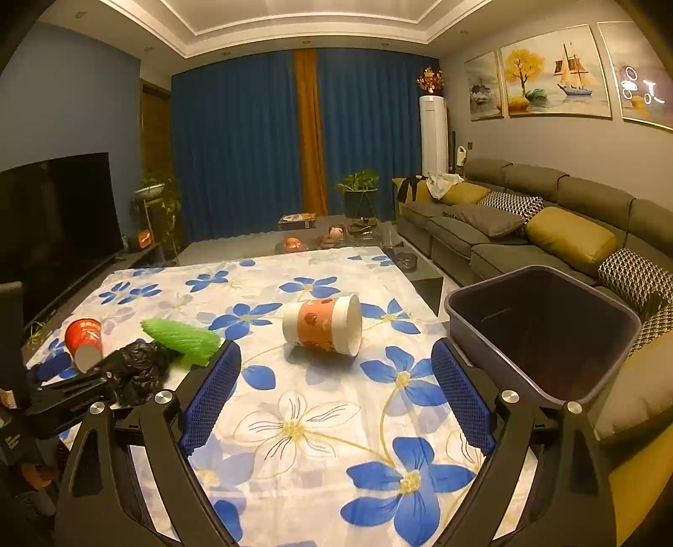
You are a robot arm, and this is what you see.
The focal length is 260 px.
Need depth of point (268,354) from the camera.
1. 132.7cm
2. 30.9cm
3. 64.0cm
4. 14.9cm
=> 2
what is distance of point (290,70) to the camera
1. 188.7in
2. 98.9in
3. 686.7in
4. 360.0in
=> 2
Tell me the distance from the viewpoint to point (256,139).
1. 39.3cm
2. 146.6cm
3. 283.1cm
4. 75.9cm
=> 3
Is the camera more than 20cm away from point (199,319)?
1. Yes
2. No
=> 1
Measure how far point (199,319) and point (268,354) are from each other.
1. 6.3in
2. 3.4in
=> 1
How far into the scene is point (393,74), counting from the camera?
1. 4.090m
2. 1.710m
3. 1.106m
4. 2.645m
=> 4
